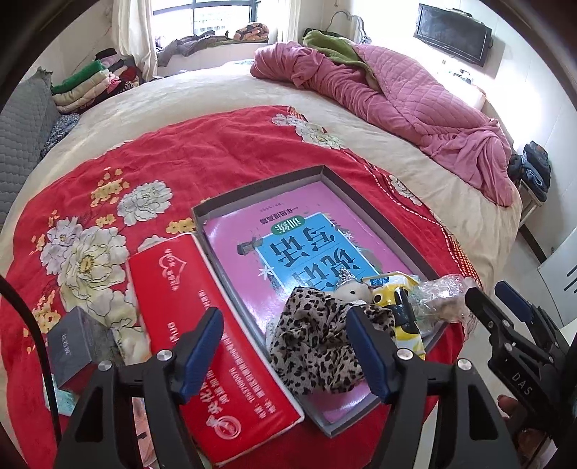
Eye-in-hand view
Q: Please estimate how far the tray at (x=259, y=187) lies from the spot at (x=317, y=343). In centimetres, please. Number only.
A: 23.0
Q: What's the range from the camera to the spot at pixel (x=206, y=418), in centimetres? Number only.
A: 10.3
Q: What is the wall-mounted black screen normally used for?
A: Watching TV or video
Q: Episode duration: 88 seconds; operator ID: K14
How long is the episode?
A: 88 seconds
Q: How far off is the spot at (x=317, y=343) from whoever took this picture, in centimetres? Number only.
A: 16.7
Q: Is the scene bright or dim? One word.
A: Bright
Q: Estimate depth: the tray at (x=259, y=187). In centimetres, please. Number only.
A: 31.1
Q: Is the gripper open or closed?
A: It is open
